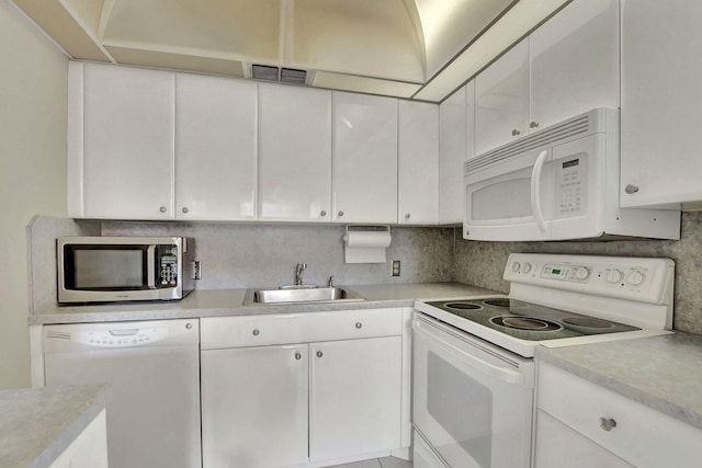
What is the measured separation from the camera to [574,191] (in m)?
1.15

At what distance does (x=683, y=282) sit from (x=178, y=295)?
212 cm

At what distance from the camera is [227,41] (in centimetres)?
160

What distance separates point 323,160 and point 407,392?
141 cm

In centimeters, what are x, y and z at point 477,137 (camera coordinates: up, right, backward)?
(52, 68, -173)

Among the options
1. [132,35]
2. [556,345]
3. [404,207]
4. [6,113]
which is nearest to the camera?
[556,345]

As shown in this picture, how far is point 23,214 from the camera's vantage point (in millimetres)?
1330

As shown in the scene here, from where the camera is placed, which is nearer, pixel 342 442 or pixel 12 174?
pixel 12 174

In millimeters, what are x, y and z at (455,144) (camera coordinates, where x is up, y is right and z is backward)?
(544, 634, -1941)

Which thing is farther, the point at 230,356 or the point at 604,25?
the point at 230,356

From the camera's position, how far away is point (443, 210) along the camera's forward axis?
2.06 metres

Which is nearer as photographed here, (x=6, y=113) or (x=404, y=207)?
(x=6, y=113)

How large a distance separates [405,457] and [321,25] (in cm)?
240

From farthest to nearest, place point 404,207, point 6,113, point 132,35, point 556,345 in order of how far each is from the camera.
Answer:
1. point 404,207
2. point 132,35
3. point 6,113
4. point 556,345

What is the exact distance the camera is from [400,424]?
1756 mm

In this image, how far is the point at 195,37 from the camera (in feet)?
5.16

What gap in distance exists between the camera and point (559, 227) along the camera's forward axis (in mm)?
1195

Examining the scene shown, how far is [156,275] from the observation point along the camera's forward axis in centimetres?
159

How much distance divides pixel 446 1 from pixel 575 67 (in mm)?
770

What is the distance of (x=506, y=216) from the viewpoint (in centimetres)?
148

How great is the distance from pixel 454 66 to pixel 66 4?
1.71 meters

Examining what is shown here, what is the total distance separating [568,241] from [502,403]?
0.91 metres

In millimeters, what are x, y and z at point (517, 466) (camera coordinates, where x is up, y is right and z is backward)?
(-734, 525, -1013)
